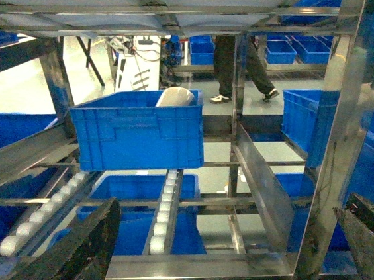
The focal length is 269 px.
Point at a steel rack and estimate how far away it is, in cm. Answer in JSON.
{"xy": [336, 113], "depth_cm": 25.6}
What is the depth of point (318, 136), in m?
0.286
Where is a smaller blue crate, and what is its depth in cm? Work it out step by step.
Position in the image: (138, 136)
Edge pixels: (76, 131), (203, 129)
Size in pixels = sqrt((203 - 76)^2 + (131 - 129)^2) = 127 px
True size ≈ 30.8 cm
Distance = focal length * true size / size in pixels = 269 * 30.8 / 127 = 65.2 cm
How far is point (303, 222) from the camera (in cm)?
33.4
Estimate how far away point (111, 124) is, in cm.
63.9
